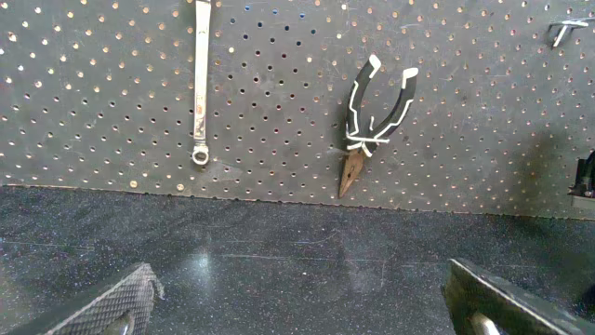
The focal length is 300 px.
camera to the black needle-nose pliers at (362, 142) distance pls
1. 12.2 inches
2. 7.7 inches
1
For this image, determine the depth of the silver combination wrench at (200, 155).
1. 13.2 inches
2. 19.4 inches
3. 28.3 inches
1
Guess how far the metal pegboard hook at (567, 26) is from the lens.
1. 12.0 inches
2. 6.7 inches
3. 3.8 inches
1
